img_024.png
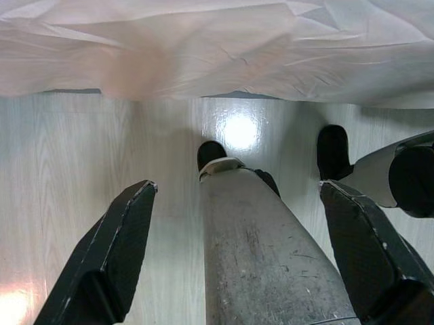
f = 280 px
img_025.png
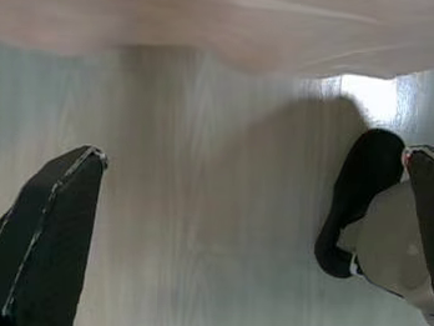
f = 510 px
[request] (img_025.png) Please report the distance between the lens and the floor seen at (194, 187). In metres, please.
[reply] approximately 0.673 meters
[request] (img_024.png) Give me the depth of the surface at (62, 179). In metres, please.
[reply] approximately 0.616 meters
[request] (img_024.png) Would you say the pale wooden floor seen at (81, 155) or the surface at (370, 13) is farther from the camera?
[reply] the pale wooden floor seen at (81, 155)
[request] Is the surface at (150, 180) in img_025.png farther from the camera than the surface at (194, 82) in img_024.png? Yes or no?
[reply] yes
